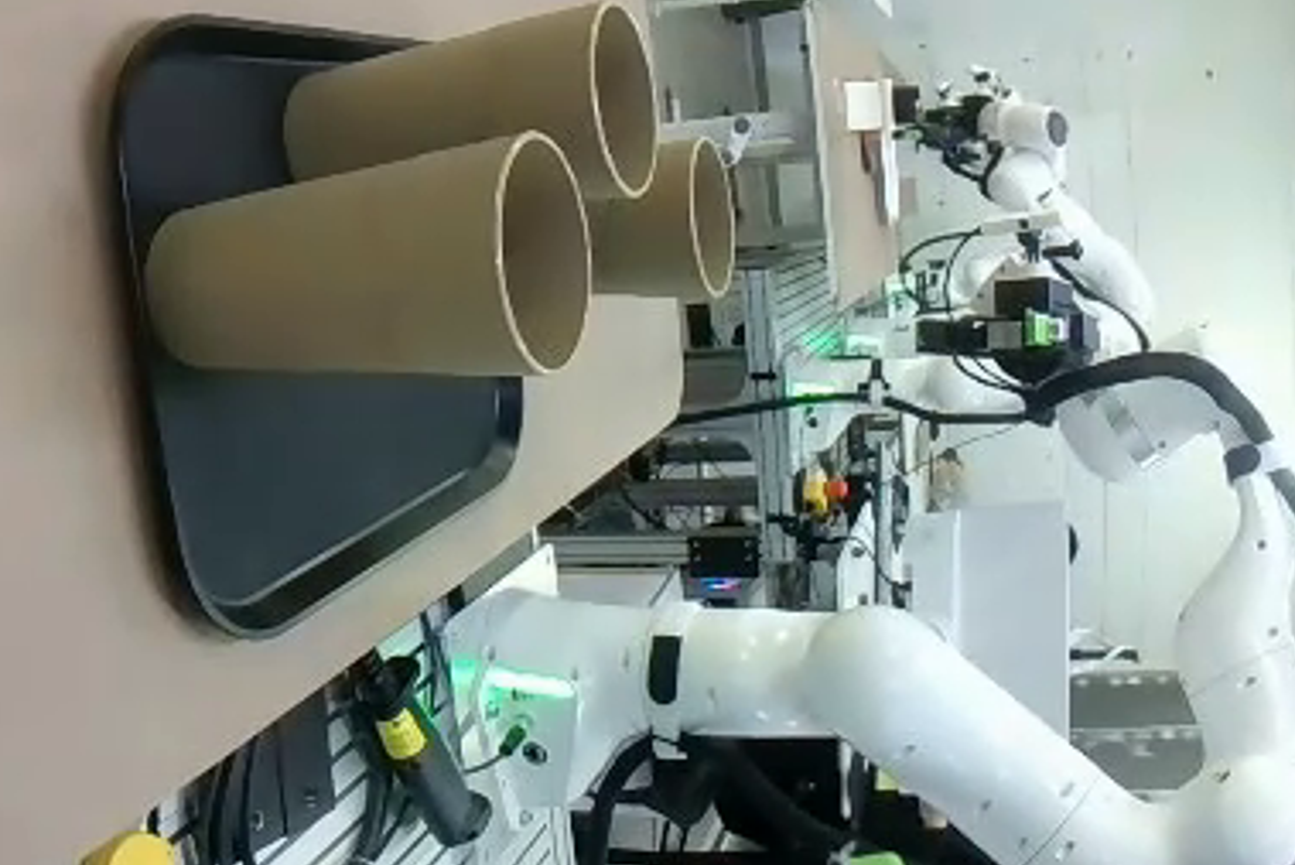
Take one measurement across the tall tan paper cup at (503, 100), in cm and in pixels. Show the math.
Real size ≈ 16.5 cm
Opposite edges: (288, 100), (654, 100)
Apparent size = 654 − 288 = 366 px
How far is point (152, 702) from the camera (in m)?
0.468
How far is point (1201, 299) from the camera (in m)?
4.898
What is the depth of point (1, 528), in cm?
39.7
